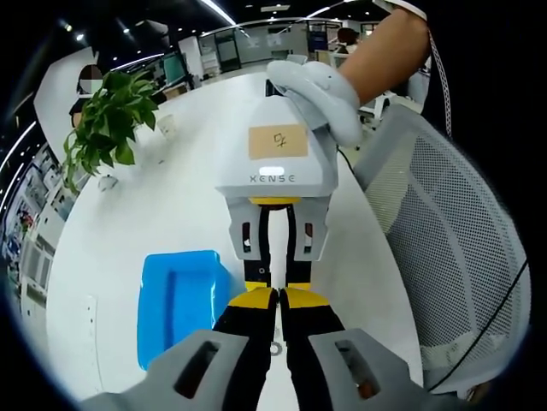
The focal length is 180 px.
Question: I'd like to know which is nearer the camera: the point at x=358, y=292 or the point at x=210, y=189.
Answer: point at x=358, y=292

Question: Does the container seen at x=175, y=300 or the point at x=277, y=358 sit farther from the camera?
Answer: container seen at x=175, y=300

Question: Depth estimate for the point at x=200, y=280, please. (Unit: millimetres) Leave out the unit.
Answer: 227

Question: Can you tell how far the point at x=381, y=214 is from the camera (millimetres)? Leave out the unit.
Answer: 312

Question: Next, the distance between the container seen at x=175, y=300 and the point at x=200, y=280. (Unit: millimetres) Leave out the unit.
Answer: 53

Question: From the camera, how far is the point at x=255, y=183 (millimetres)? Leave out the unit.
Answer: 75

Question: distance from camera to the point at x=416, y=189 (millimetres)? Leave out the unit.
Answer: 228

